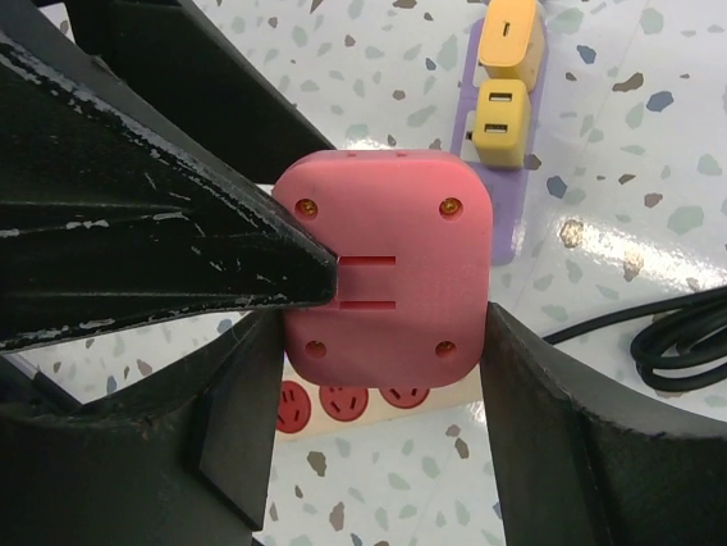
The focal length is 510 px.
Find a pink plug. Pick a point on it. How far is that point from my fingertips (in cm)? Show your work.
Where the fingertips would meet: pixel (382, 314), depth ≈ 14.9 cm
Pink plug: pixel (405, 217), depth ≈ 12.3 cm
Forward = object depth − fingertip depth = 12.3 − 14.9 = -2.6 cm
Right of the fingertips ≈ 0.6 cm
Down from the fingertips ≈ -2.7 cm
Straight-line distance = √(forward² + right² + down²) = √((-2.6)² + 0.6² + (-2.7)²) = 3.8 cm
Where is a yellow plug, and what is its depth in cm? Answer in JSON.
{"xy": [512, 41], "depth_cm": 27.8}
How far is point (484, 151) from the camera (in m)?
0.284
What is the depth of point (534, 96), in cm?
31.8
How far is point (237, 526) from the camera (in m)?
0.096
